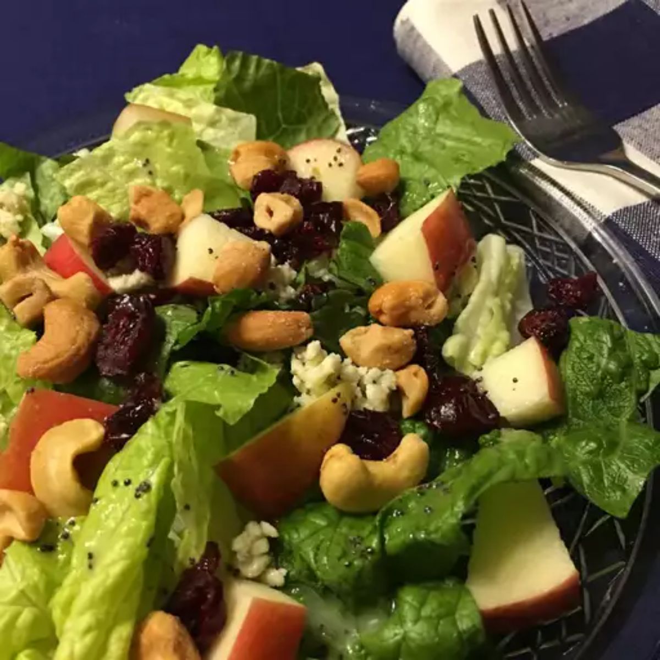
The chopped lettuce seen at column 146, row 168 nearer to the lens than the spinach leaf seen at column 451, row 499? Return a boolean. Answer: false
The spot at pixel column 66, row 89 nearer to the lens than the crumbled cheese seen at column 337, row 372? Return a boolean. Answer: false
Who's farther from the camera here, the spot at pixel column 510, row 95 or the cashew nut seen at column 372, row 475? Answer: the spot at pixel column 510, row 95
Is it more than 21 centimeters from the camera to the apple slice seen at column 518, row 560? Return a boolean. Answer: true
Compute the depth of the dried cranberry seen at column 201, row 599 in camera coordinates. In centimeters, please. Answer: 32 centimeters
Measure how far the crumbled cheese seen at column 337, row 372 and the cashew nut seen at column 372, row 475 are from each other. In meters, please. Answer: 0.03 meters
